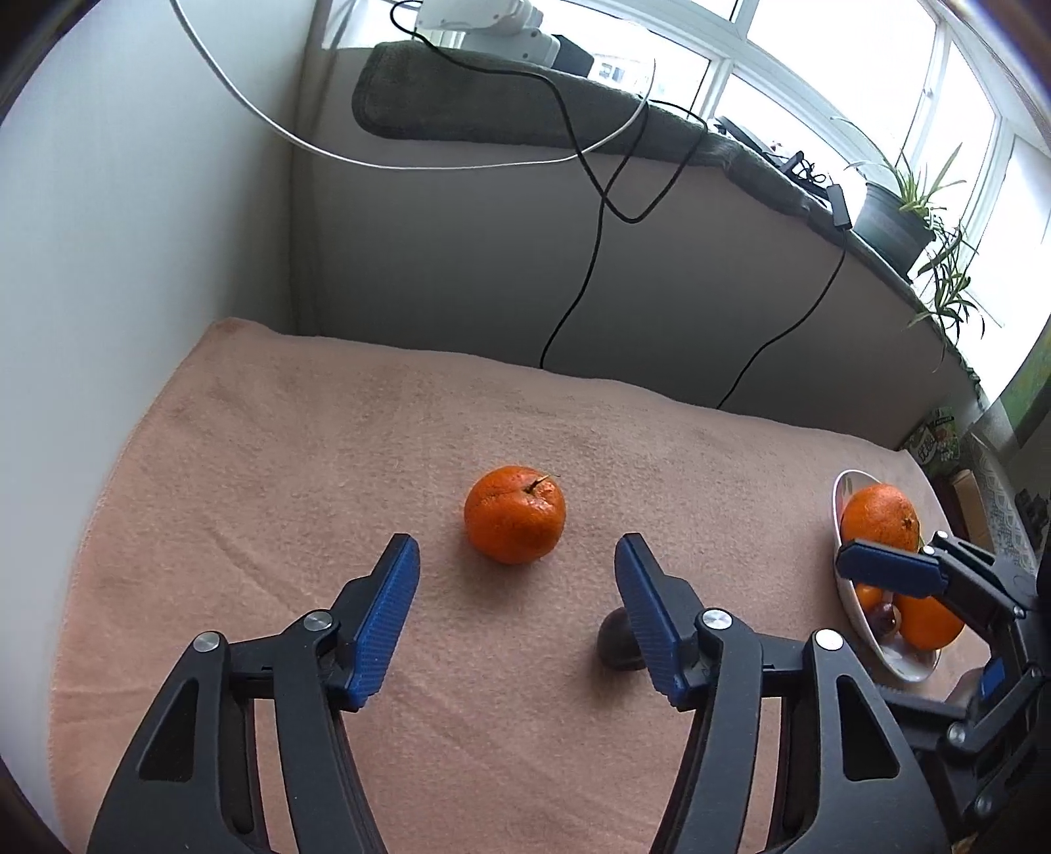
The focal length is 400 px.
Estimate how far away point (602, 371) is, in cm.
42.0
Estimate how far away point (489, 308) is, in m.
0.36
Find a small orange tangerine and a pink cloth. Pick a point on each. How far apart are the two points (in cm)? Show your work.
Small orange tangerine: at (514, 514), depth ~ 14.7 cm
Pink cloth: at (329, 460), depth ~ 17.2 cm
Gap across the image ~ 8.7 cm
Depth gap = 17.2 - 14.7 = 2.5 cm
Straight-line distance = sqrt(gap across the image**2 + depth gap**2) = sqrt(8.7**2 + 2.5**2) = 9.1 cm
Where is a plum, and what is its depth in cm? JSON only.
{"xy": [616, 648], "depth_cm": 13.4}
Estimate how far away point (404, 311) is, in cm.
36.2
